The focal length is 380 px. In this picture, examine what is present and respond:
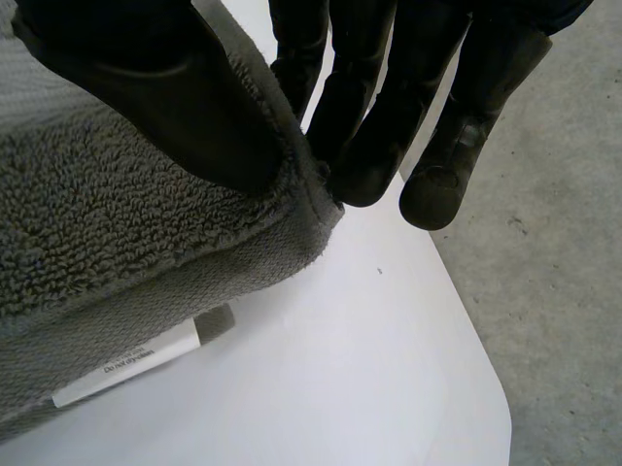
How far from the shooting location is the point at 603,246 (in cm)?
44.1

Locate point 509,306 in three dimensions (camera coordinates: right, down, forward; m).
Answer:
(0.268, 0.102, 0.504)

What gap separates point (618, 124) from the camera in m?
0.41

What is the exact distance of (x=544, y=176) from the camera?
458 millimetres

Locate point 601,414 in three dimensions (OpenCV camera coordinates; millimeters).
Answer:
(364, 229, 471)

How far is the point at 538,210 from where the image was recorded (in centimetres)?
46.8

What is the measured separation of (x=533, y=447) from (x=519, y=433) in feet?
0.07

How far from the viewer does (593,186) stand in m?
0.44

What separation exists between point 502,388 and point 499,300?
0.422 ft

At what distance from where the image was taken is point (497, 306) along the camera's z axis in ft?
1.68

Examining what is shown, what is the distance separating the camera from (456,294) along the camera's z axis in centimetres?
53.1

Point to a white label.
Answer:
[125,364]

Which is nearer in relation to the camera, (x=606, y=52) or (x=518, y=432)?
(x=606, y=52)

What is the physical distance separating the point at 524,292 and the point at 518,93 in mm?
250

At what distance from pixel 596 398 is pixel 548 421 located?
68 millimetres

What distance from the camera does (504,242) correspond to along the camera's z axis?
1.619 ft
